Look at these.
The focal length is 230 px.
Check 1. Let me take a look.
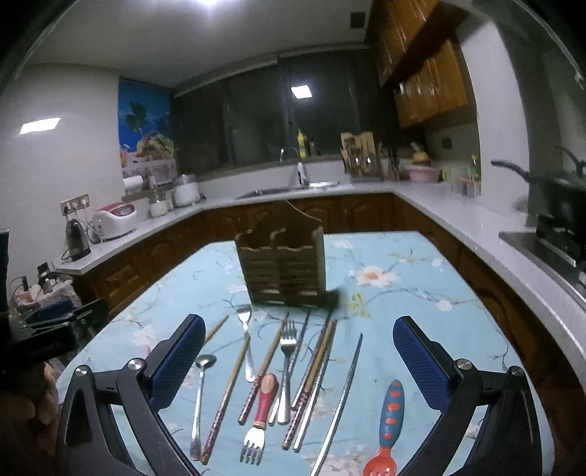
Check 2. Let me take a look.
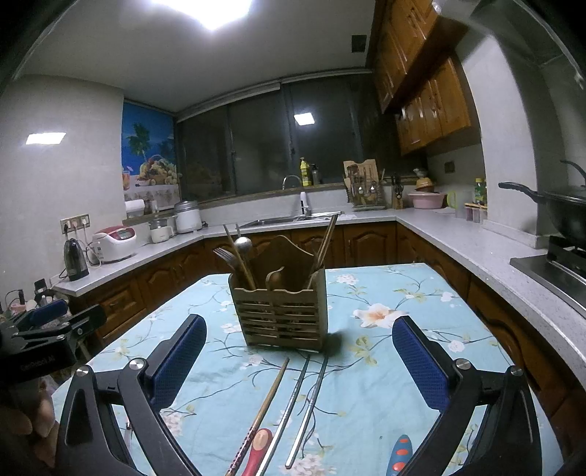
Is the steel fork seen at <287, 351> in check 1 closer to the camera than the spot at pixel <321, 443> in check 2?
no
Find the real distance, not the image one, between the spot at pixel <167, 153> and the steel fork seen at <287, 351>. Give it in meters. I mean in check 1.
2.4 m
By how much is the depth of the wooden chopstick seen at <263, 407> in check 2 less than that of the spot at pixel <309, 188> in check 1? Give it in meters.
1.3 m
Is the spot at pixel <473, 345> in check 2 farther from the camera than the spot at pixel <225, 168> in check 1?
no
